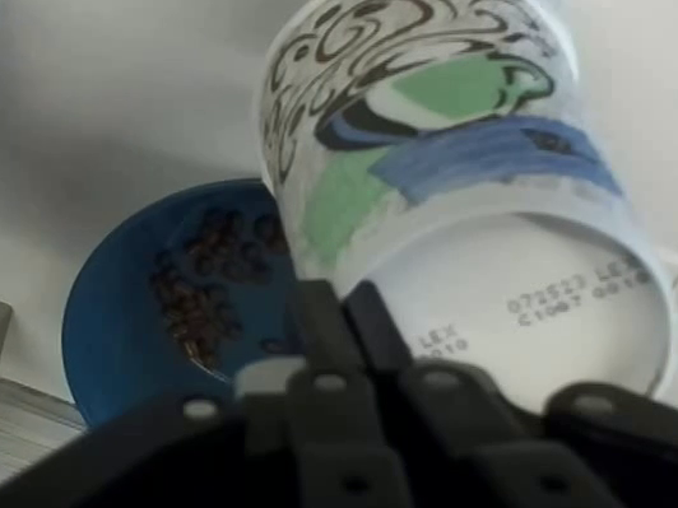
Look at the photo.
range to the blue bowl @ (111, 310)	0.406 m
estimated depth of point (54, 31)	0.382 m
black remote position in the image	Not visible
